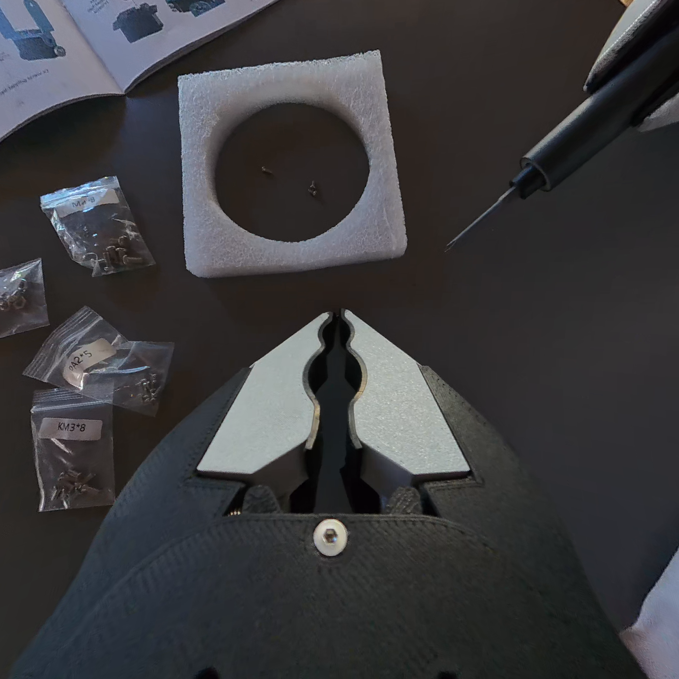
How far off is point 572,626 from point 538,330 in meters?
0.141

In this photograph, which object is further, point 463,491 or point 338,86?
point 338,86

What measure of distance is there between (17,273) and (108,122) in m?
0.105

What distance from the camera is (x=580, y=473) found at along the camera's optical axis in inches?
5.66

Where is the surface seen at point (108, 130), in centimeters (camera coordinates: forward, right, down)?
(17.4, -14.1, -12.8)

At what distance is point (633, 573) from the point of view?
137 millimetres

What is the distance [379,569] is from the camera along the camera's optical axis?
0.046 metres

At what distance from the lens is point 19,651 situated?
137 mm

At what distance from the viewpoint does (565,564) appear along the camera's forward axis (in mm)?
50

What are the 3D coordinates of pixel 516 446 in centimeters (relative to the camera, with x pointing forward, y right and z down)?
(14.6, 9.1, 5.5)

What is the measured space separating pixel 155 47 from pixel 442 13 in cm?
18.1

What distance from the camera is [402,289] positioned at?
15.8 cm

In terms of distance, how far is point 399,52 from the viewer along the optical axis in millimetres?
177

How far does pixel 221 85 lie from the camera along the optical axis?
0.162m

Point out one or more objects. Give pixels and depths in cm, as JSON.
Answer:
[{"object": "white foam square", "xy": [290, 235], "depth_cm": 16.3}, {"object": "driver", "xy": [573, 136], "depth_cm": 9.5}, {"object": "open booklet", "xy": [73, 54], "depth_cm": 17.4}]

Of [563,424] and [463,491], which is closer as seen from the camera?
[463,491]

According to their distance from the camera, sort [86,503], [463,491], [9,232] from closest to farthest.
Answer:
[463,491] < [86,503] < [9,232]
